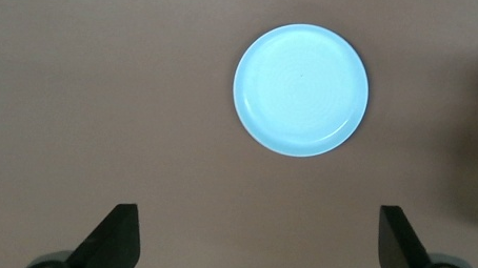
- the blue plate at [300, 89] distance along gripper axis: 417 mm.
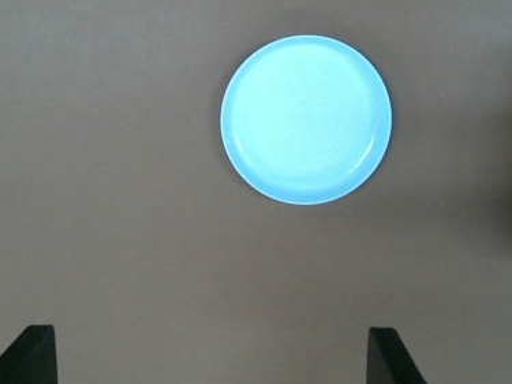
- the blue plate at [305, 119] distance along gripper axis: 436 mm.
